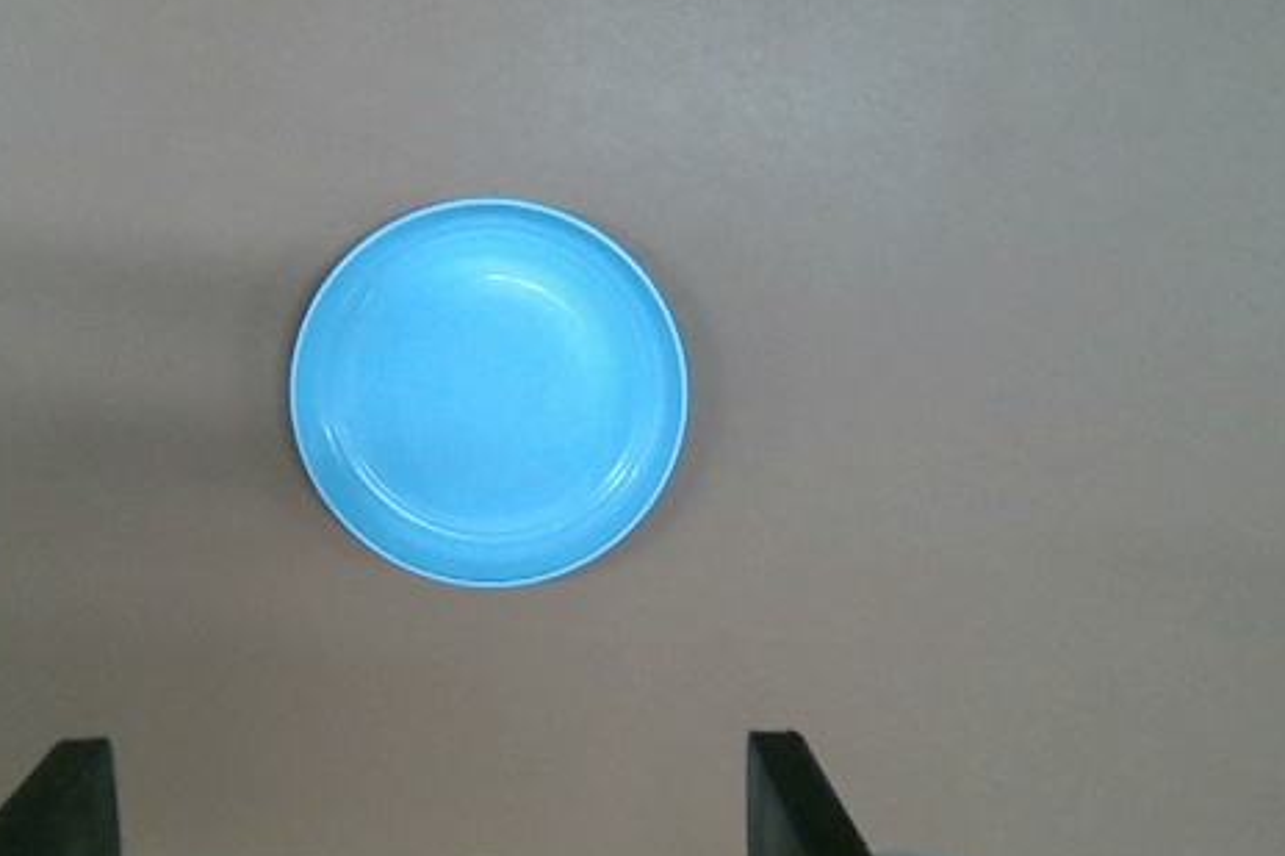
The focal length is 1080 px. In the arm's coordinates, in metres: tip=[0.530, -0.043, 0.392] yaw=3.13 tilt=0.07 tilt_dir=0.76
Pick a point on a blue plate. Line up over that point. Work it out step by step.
Blue plate: pixel (488, 380)
Going straight down, the gripper lands at: (513, 351)
Error right in the picture ~ -0.013 m
Error up in the picture ~ -0.015 m
Picture right, in the arm's axes = (cos(yaw), sin(yaw)) = (cos(3.13), sin(3.13)) = (-1.000, 0.012)
Picture up, in the arm's axes = (-sin(yaw), cos(yaw)) = (-0.012, -1.000)
Move = error right * picture right + error up * picture up = -0.013 * (-1.000, 0.012) + (-0.015) * (-0.012, -1.000) = (0.013, 0.015) m
New position = tip + move = (0.530, -0.043) + (0.013, 0.015) = (0.543, -0.028) m
Length of the move = sqrt(0.013**2 + 0.015**2) = 0.01985 m
Lined up before moving (within 0.02 m)? 0.01985 < 0.02, so yes
